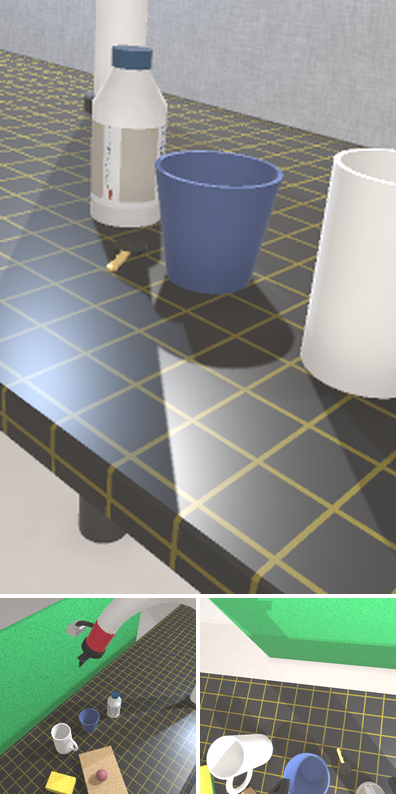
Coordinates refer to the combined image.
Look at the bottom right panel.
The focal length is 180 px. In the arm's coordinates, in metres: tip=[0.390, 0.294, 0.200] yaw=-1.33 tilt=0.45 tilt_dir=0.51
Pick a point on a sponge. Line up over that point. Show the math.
Sponge: at (201, 781)
Spot straight below the gripper: (342, 742)
Gap right in the image ≈ -0.296 m
Gap up in the image ≈ -0.073 m
Image right, in the arm's axes = (cos(yaw), sin(yaw)) = (cos(-1.33), sin(-1.33)) = (0.238, -0.971)
Image up, in the arm's axes = (-sin(yaw), cos(yaw)) = (0.971, 0.238)
Move = gap right × image right + gap up × image up = -0.296 × (0.238, -0.971) + (-0.073) × (0.971, 0.238) = (-0.141, 0.270) m
Target = tip + move = (0.390, 0.294) + (-0.141, 0.270) = (0.249, 0.564) m
Distance to move = √((-0.141)² + 0.270²) = 0.305 m
Lined up to begin with (within 0.02 m)? 0.305 ≥ 0.02, so no
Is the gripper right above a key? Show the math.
Key: at (343, 764)
Spot straight below the gripper: (342, 742)
Gap right in the image ≈ 0.001 m
Gap up in the image ≈ -0.043 m
Image right, in the arm's axes = (cos(yaw), sin(yaw)) = (cos(-1.33), sin(-1.33)) = (0.238, -0.971)
Image up, in the arm's axes = (-sin(yaw), cos(yaw)) = (0.971, 0.238)
Move = gap right × image right + gap up × image up = 0.001 × (0.238, -0.971) + (-0.043) × (0.971, 0.238) = (-0.042, -0.011) m
Target = tip + move = (0.390, 0.294) + (-0.042, -0.011) = (0.348, 0.283) m
Distance to move = √((-0.042)² + (-0.011)²) = 0.043 m
Lined up (within 0.02 m)? 0.043 ≥ 0.02, so no
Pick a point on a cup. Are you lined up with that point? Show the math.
Cup: at (307, 774)
Spot straight below the gripper: (342, 742)
Gap right in the image ≈ -0.076 m
Gap up in the image ≈ -0.064 m
Image right, in the arm's axes = (cos(yaw), sin(yaw)) = (cos(-1.33), sin(-1.33)) = (0.238, -0.971)
Image up, in the arm's axes = (-sin(yaw), cos(yaw)) = (0.971, 0.238)
Move = gap right × image right + gap up × image up = -0.076 × (0.238, -0.971) + (-0.064) × (0.971, 0.238) = (-0.080, 0.059) m
Target = tip + move = (0.390, 0.294) + (-0.080, 0.059) = (0.310, 0.353) m
Distance to move = √((-0.080)² + 0.059²) = 0.099 m
Lined up (within 0.02 m)? 0.099 ≥ 0.02, so no
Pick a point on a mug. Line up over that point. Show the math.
Mug: at (233, 755)
Spot straight below the gripper: (342, 742)
Gap right in the image ≈ -0.221 m
Gap up in the image ≈ -0.021 m
Image right, in the arm's axes = (cos(yaw), sin(yaw)) = (cos(-1.33), sin(-1.33)) = (0.238, -0.971)
Image up, in the arm's axes = (-sin(yaw), cos(yaw)) = (0.971, 0.238)
Move = gap right × image right + gap up × image up = -0.221 × (0.238, -0.971) + (-0.021) × (0.971, 0.238) = (-0.073, 0.210) m
Target = tip + move = (0.390, 0.294) + (-0.073, 0.210) = (0.317, 0.504) m
Distance to move = √((-0.073)² + 0.210²) = 0.222 m
Lined up to begin with (within 0.02 m)? 0.222 ≥ 0.02, so no
